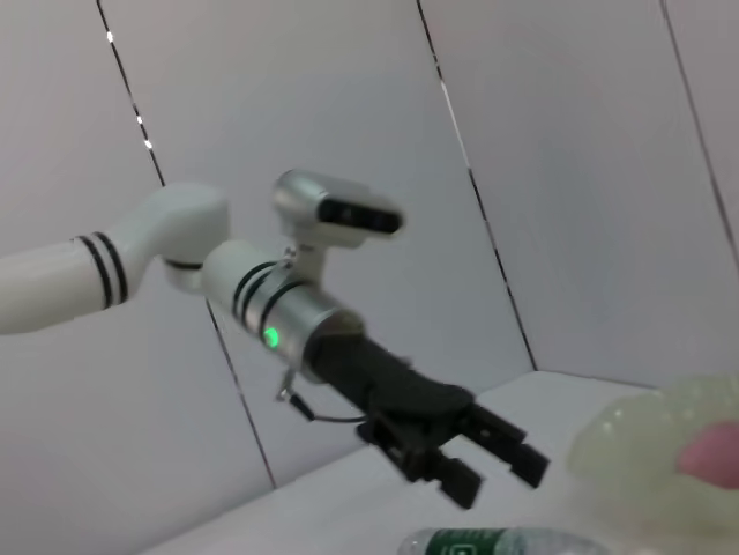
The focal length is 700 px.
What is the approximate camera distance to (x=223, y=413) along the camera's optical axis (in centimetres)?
88.2

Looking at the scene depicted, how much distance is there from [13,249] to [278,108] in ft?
1.152

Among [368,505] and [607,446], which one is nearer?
[607,446]

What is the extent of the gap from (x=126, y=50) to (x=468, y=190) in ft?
1.533

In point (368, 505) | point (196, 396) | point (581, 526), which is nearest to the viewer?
point (581, 526)

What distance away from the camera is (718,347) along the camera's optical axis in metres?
0.677

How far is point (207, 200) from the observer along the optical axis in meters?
0.570

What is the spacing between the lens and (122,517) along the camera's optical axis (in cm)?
84.4

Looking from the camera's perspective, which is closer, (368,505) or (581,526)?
(581,526)

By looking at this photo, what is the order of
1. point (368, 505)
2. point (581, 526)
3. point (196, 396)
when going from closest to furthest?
1. point (581, 526)
2. point (368, 505)
3. point (196, 396)

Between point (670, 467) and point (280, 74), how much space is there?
631 mm

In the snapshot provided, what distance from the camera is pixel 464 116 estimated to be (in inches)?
36.85

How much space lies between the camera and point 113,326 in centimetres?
83.9

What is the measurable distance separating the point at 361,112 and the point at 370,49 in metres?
0.083

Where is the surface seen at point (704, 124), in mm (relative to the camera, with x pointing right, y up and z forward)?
(277, 131, 598)

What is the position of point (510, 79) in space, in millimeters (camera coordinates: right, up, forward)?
(156, 233, 820)

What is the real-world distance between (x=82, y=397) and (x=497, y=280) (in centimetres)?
55.8

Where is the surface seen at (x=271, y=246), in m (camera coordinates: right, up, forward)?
(-0.134, 0.041, 0.888)

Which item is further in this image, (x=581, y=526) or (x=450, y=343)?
(x=450, y=343)

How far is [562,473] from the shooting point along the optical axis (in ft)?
2.144

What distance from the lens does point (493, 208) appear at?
952 millimetres

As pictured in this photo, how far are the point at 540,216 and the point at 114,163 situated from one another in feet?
1.688

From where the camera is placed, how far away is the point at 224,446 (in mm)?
882
